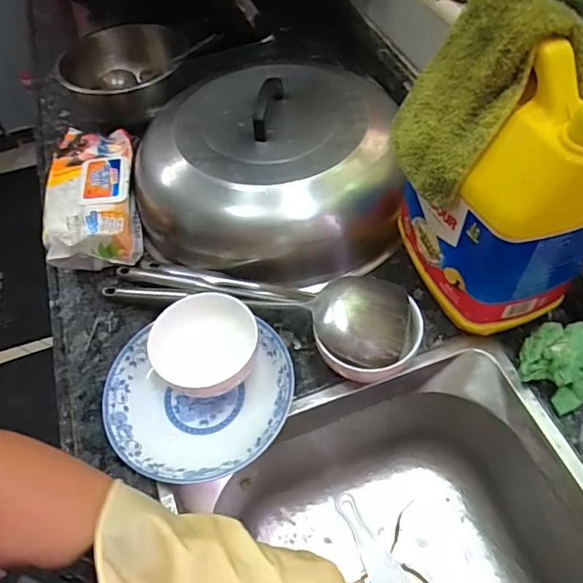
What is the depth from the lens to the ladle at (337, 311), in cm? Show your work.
Opposite edges: (117, 268), (406, 349)
True span across the line of sight ≈ 34.3 cm
Apparent span = √((406 - 117)² + (349 - 268)²) = 300 px
Focal length ≈ 490 px
Distance from the camera = focal length · true span / apparent span = 490 · 34.3 / 300 = 56.0 cm
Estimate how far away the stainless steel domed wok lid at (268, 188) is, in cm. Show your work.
Opposite edges: (134, 177), (403, 177)
True span across the line of sight ≈ 35.7 cm
Apparent span = 403 - 134 = 269 px
Distance from the camera = focal length · true span / apparent span = 490 · 35.7 / 269 = 65.0 cm
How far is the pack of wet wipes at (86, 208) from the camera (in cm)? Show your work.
Opposite edges: (95, 133), (95, 271)
True span across the line of sight ≈ 19.0 cm
Apparent span = 271 - 133 = 138 px
Distance from the camera = focal length · true span / apparent span = 490 · 19.0 / 138 = 67.5 cm
